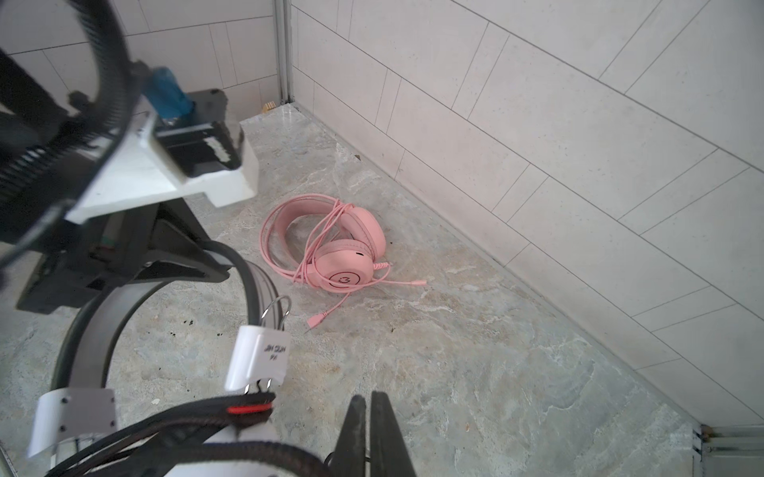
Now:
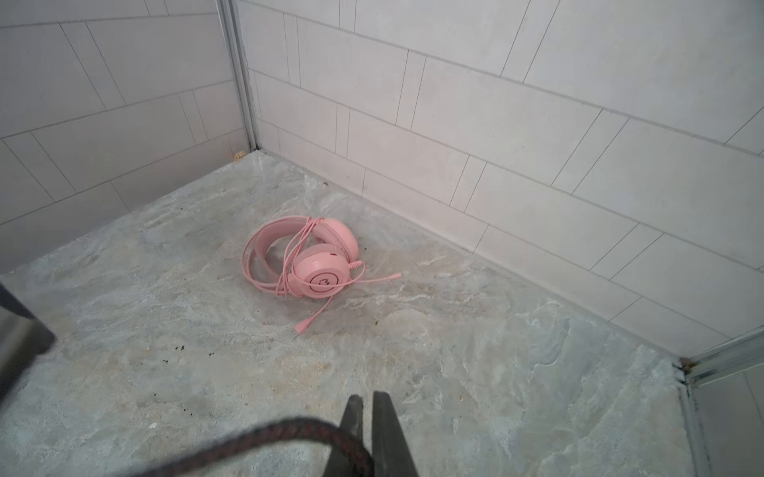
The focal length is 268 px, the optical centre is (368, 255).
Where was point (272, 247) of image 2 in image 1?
[293, 224]
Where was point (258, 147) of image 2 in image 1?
[290, 99]
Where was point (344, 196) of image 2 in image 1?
[376, 177]
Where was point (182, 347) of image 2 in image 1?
[190, 322]
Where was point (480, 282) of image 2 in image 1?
[506, 303]
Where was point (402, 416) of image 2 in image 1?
[405, 437]
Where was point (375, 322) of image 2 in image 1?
[391, 329]
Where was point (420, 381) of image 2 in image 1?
[428, 403]
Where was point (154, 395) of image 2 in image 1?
[159, 369]
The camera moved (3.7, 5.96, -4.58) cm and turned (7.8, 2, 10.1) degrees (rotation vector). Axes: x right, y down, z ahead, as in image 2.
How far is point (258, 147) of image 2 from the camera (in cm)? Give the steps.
Same point in image 1: (290, 99)
Lens distortion: small, but non-square pixels can throw off triangulation
Depth by eye ≈ 87.9 cm
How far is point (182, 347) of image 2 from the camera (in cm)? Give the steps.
Same point in image 1: (190, 322)
Lens distortion: small
Corrected for the turn = (190, 322) rotated by (-7.8, -2, -10.1) degrees = (185, 399)
Disparity in y = 399 - 347 = 52 px
Pixels from centre = 399 - 255 = 144 px
Depth = (focal length · move down - pixels from centre · move ahead) / disparity = (268 · 5.96 - 144 · (-4.58)) / 52 = (1597.28 - (-659.52)) / 52 = 2256.8 / 52 = 43.4 cm
